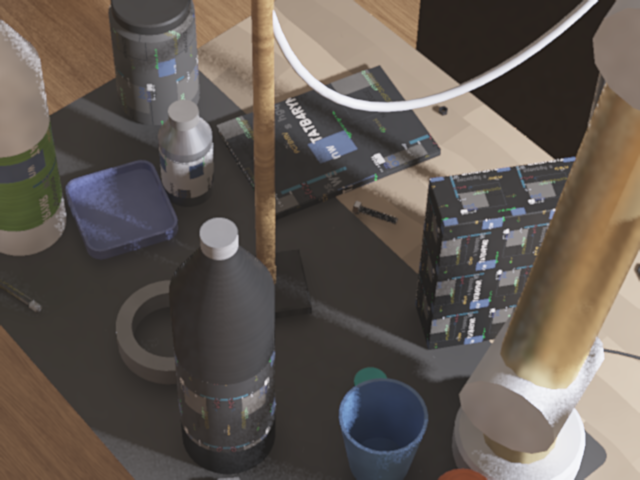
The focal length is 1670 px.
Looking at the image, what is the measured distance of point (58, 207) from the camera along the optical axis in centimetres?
168.0

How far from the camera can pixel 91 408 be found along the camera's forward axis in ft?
5.205

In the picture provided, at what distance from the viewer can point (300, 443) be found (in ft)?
5.142

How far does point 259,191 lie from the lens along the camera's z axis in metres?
1.534

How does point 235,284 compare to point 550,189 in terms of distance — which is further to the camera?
point 550,189

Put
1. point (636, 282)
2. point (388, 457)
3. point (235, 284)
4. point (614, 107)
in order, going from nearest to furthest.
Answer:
point (614, 107)
point (235, 284)
point (388, 457)
point (636, 282)

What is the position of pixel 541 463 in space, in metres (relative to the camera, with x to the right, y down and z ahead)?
(0.202, 0.203, 1.519)

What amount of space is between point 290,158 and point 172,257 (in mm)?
172

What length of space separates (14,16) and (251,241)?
1357 mm

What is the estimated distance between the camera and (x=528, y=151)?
1.790m

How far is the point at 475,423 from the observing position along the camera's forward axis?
1473 millimetres

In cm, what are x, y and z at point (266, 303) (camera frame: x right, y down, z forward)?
(-4.4, 5.2, 137.4)

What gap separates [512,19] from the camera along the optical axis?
6.692ft

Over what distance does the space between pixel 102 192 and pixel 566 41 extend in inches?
23.67

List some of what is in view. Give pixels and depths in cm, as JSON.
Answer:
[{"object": "book", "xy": [333, 142], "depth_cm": 177.9}, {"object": "cup", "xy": [382, 428], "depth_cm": 155.9}]

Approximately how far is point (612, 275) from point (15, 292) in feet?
2.142

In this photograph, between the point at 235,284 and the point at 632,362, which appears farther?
the point at 632,362

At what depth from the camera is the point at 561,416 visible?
1422 mm
